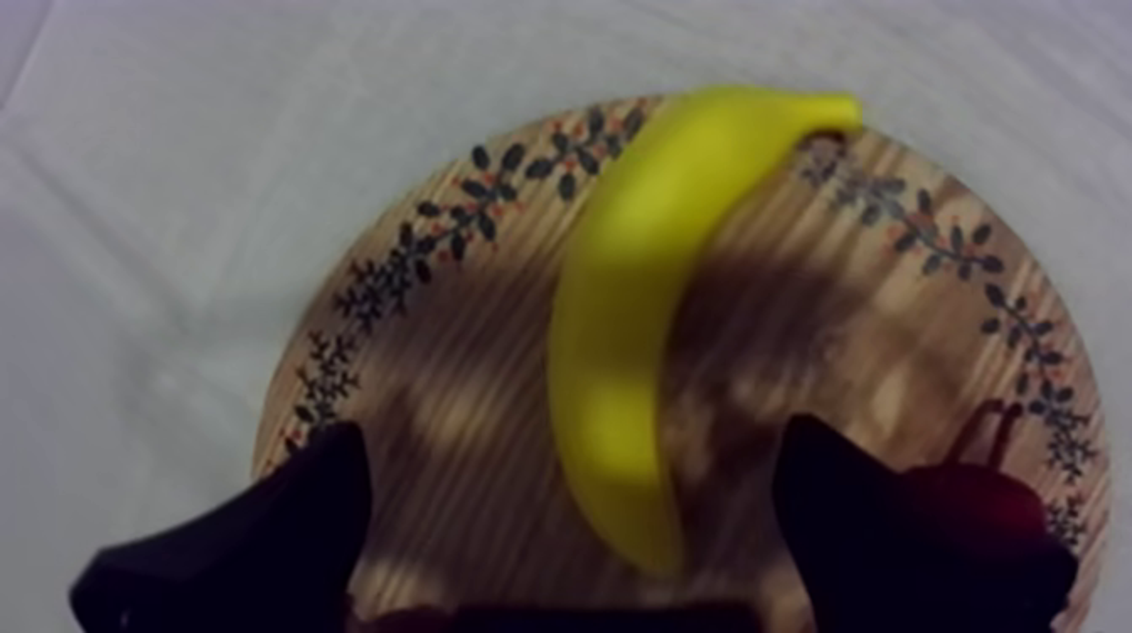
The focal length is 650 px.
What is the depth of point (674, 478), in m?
0.204
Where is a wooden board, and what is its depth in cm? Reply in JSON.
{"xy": [875, 315], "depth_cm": 18.9}
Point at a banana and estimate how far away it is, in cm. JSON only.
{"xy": [716, 138], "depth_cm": 17.5}
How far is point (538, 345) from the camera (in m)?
0.207
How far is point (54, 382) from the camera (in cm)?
26.8
